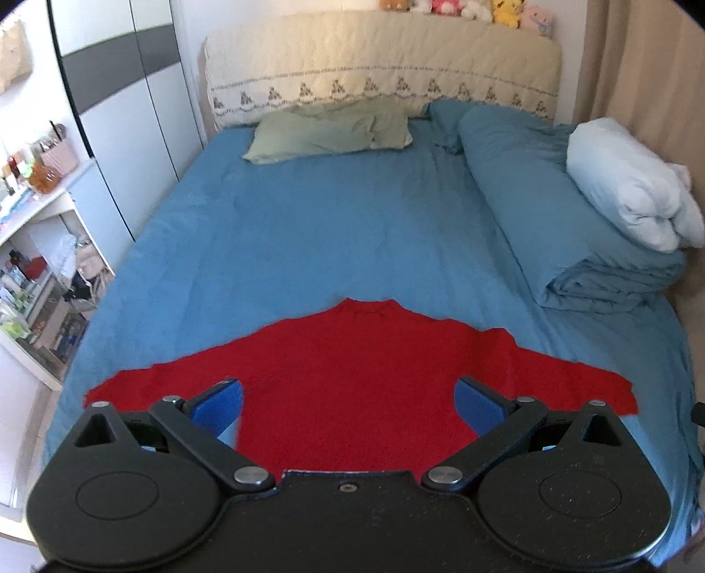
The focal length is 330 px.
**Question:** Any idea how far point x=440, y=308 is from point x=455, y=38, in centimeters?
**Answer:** 130.1 cm

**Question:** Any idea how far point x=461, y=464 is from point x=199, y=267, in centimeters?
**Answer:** 85.5 cm

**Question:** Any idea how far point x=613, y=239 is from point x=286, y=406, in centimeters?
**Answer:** 76.4 cm

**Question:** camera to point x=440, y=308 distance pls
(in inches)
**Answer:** 26.6 in

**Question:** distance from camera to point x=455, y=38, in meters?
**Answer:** 1.045 m

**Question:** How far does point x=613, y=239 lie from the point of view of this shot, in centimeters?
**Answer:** 53.8 cm

